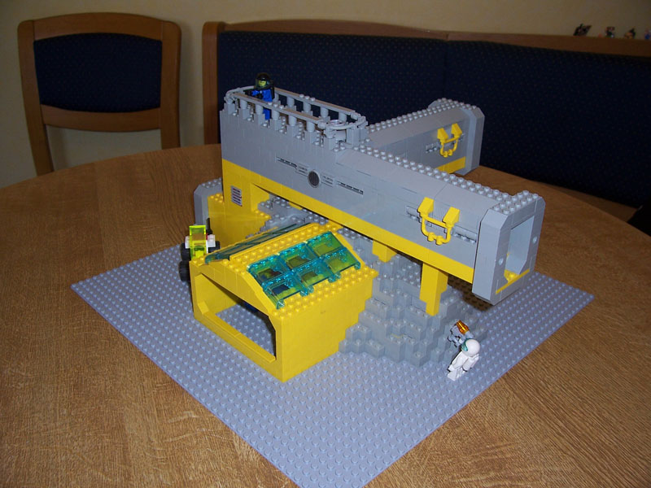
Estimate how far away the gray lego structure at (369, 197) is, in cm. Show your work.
Opposite edges: (227, 91), (538, 248)
Actual size ~ 33.7 cm
Size in the image = sqrt((538 - 227)**2 + (248 - 91)**2) = 348 px
Focal length ~ 640 px
Distance = focal length * actual size / size in the image = 640 * 33.7 / 348 = 62.0 cm
